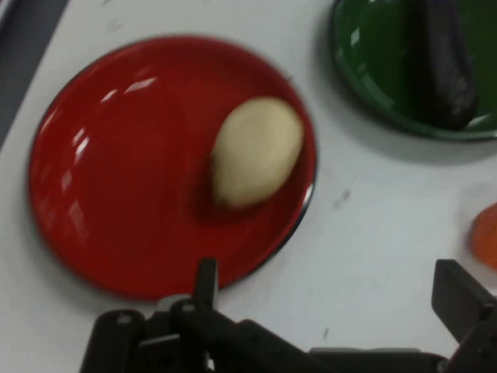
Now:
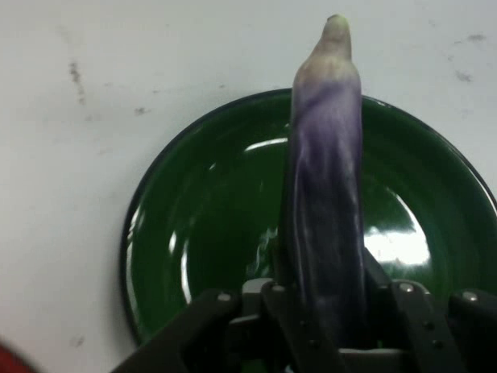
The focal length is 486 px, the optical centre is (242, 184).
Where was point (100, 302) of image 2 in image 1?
[300, 50]
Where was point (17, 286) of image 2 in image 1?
[250, 35]
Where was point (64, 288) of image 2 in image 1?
[278, 40]
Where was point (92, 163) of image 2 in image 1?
out of view
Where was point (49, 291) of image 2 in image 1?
[269, 40]
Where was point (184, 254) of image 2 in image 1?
[356, 28]
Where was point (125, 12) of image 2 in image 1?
out of view
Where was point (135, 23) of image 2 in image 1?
out of view
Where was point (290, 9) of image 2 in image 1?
out of view
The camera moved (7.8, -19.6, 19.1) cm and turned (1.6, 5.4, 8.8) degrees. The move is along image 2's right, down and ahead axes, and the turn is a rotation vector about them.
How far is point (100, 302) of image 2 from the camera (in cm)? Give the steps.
Match in image 1: (300, 50)
Lens distortion: small
Corrected for the turn = (300, 50) rotated by (-1.6, -5.4, -8.8) degrees = (234, 61)
Parallax in y = 61 - 302 = -241 px
Pixels from centre = 61 - 184 = -123 px
Depth = (focal length × move down - pixels from centre × move ahead) / parallax = (486 × (-19.6) - (-123) × 19.1) / (-241) = (-9525.6 - (-2349.3)) / (-241) = -7176.3 / (-241) = 29.8 cm
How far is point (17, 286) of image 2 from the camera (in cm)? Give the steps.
Match in image 1: (250, 35)
Lens distortion: small
Corrected for the turn = (250, 35) rotated by (-1.6, -5.4, -8.8) degrees = (183, 53)
Parallax in y = 53 - 286 = -233 px
Pixels from centre = 53 - 184 = -131 px
Depth = (focal length × move down - pixels from centre × move ahead) / parallax = (486 × (-19.6) - (-131) × 19.1) / (-233) = (-9525.6 - (-2502.1)) / (-233) = -7023.5 / (-233) = 30.1 cm
